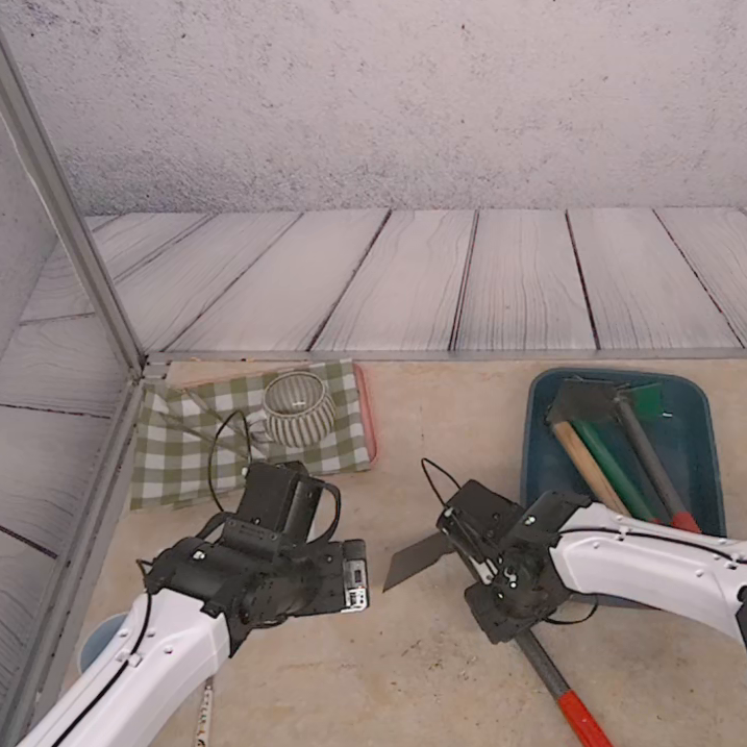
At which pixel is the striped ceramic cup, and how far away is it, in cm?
(299, 412), 106.2 cm
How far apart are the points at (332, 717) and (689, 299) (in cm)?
78.2
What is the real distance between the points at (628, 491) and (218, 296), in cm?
67.0
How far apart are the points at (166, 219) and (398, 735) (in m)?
0.742
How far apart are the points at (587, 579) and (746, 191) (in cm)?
67.1
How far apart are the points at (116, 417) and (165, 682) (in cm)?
82.5
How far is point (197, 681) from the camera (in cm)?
53.6
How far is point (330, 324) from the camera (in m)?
1.232
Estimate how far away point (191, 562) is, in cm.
57.3
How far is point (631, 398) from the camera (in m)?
1.111
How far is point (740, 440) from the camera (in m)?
1.133
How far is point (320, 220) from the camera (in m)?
1.087
